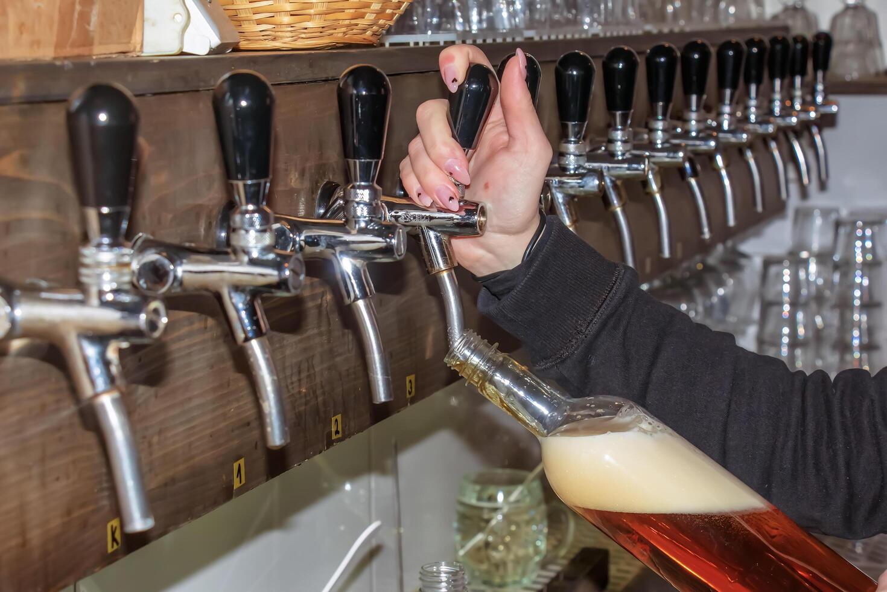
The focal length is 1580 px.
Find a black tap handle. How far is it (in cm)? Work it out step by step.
Position in the image: (105, 155)
Edge pixels: (99, 84), (110, 244)
Size in the image = sqrt((110 - 99)^2 + (244 - 84)^2) = 160 px
Physical size ≈ 8.8 cm
Distance = focal length * physical size / size in the image = 1580 * 8.8 / 160 = 86.9 cm
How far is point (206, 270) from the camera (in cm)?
96.9
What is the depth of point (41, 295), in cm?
91.1
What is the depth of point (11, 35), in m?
1.008
